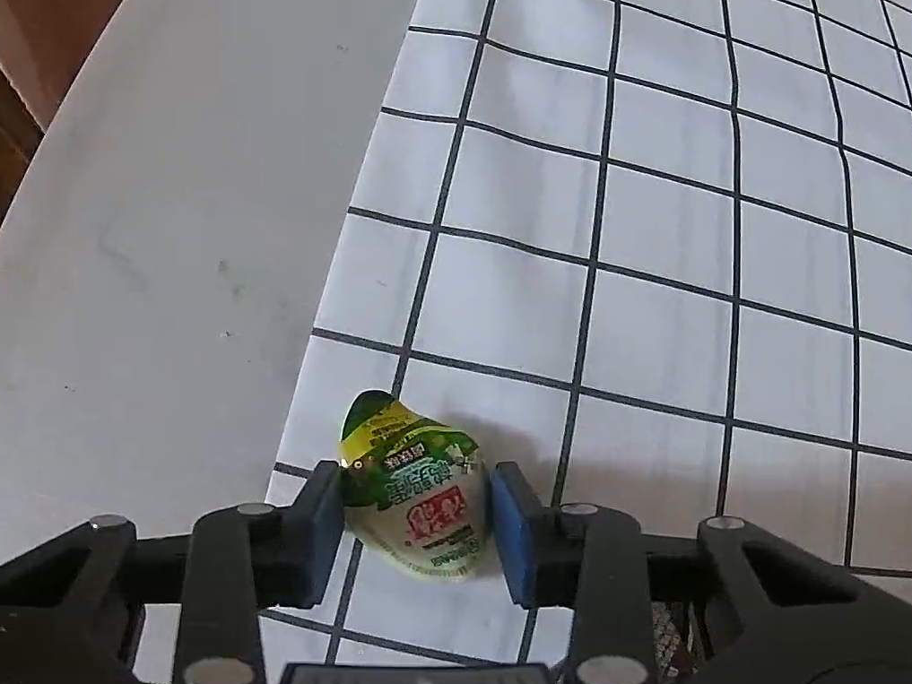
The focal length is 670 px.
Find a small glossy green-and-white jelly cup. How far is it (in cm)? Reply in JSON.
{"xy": [418, 500], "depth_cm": 14.3}
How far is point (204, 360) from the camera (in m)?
0.186
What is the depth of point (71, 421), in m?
0.179
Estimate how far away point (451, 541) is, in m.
0.144
